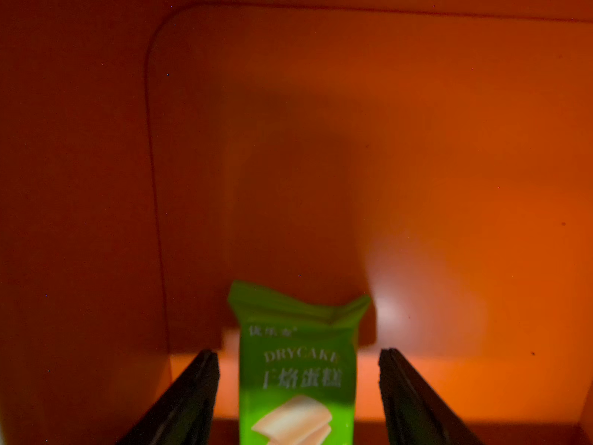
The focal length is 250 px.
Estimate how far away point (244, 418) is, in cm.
8.3
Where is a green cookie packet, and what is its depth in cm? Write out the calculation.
Position in the image: (297, 339)
Edge pixels: (239, 362), (356, 376)
Size in pixels = √((356 - 239)² + (376 - 362)²) = 118 px
True size ≈ 4.0 cm
Depth = focal length × true size / size in pixels = 250 × 4.0 / 118 = 8.5 cm
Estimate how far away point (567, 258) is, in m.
0.10
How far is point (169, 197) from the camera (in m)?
0.09
